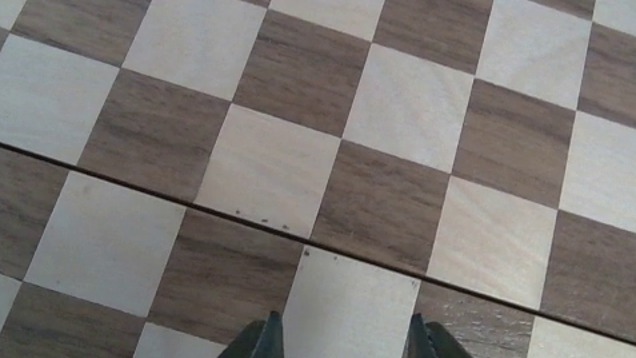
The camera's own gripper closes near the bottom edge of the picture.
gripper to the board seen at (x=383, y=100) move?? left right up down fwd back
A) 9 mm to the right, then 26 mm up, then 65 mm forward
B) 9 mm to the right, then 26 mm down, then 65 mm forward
A) 9 mm to the right, then 26 mm up, then 65 mm forward
